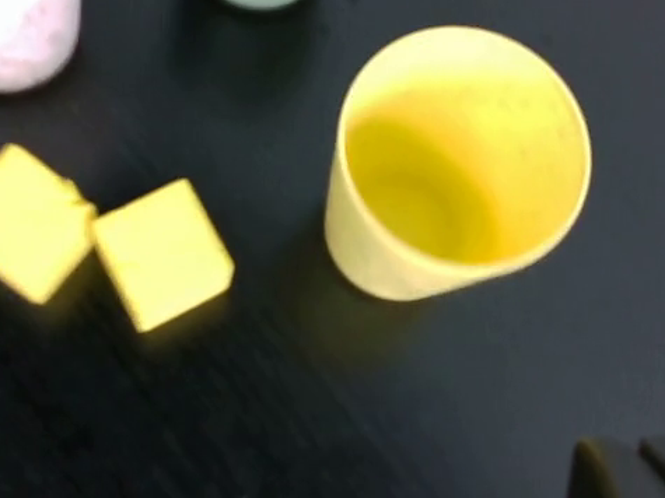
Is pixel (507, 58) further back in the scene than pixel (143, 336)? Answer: no
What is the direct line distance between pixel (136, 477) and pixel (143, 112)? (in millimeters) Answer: 144 millimetres
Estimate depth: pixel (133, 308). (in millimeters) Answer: 288 millimetres
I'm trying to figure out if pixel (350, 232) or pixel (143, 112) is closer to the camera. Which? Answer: pixel (350, 232)
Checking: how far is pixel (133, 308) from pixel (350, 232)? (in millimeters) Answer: 79 millimetres
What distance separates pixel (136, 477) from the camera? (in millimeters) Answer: 303 millimetres
